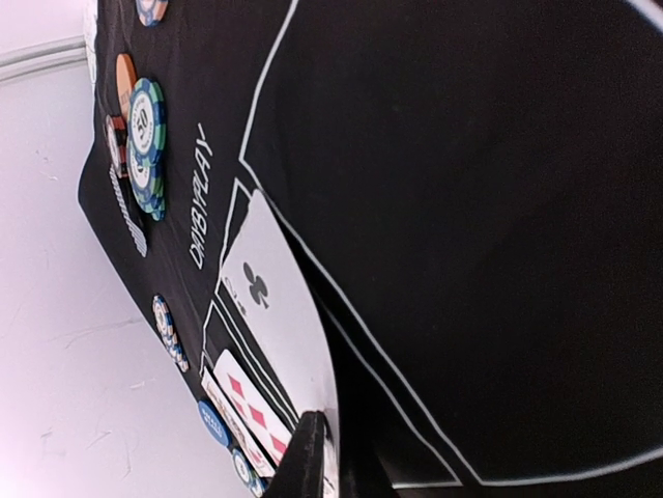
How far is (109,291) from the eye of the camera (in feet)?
1.178

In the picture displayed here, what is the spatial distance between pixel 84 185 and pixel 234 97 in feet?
1.104

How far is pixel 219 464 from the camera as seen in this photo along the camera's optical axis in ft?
1.316

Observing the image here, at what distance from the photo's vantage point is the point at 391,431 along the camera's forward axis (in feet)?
0.253

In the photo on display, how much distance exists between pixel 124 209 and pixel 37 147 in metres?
0.235

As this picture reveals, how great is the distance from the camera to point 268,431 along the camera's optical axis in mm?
149

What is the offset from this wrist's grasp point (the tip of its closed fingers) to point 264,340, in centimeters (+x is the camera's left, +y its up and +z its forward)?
(2.2, 2.0, 2.0)

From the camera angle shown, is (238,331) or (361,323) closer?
(361,323)

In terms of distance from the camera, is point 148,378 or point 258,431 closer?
point 258,431

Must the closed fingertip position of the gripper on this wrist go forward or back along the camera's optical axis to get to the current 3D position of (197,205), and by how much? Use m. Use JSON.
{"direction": "forward", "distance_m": 0.029}

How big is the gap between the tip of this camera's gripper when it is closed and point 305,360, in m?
0.021

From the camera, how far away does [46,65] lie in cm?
30.9

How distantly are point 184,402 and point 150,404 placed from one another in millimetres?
45

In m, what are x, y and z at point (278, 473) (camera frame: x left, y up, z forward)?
(0.011, -0.047, 0.062)

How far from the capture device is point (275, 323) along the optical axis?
0.330ft

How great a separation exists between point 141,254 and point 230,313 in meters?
0.167

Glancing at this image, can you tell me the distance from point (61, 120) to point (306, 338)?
0.443 m

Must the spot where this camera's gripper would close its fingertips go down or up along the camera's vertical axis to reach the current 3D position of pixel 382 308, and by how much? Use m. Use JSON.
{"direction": "up", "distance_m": 0.040}

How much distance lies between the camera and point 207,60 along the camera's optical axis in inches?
3.23

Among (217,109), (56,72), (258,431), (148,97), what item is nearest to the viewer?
(217,109)

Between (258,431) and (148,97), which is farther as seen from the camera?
(258,431)

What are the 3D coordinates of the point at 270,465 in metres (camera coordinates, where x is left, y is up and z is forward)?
(0.035, -0.133, 0.183)

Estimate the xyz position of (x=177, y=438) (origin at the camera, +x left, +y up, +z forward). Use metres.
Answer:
(0.194, -0.248, 0.379)

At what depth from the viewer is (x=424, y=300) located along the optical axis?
0.055m

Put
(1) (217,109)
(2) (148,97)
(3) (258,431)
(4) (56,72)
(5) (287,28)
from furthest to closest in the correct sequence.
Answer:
(4) (56,72)
(3) (258,431)
(2) (148,97)
(1) (217,109)
(5) (287,28)

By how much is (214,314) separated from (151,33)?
124mm

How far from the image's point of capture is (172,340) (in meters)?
0.275
